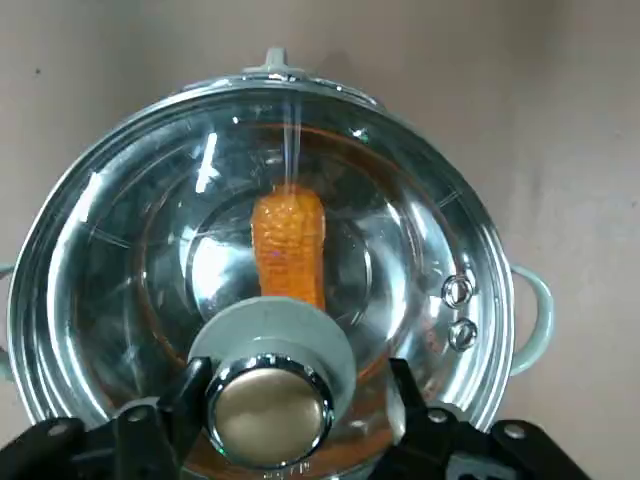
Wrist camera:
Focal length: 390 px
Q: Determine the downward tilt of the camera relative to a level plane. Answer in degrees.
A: approx. 78°
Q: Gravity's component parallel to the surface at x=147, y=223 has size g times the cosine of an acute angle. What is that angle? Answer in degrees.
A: approx. 25°
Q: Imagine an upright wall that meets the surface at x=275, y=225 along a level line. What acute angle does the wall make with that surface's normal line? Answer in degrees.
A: approx. 17°
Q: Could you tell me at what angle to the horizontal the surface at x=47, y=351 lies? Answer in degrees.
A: approx. 43°
